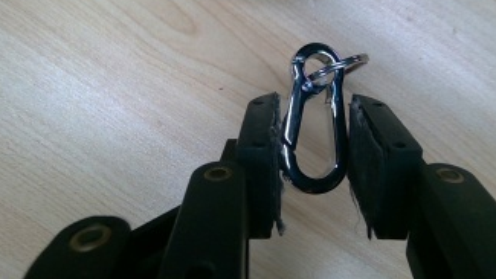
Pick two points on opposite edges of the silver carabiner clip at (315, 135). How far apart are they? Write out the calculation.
Actual size ≈ 4.7 cm
Edges: (305, 190), (331, 50)
Size in pixels = √((331 - 305)² + (190 - 50)²) = 142 px
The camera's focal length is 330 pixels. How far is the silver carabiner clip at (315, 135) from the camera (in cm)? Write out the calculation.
Distance from the camera = focal length · actual size / size in pixels = 330 · 4.7 / 142 = 10.9 cm
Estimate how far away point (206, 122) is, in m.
0.138
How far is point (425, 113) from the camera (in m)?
0.142
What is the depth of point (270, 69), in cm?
13.9
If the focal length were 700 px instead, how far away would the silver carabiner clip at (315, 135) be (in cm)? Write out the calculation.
Distance from the camera = focal length · actual size / size in pixels = 700 · 4.7 / 142 = 23.2 cm
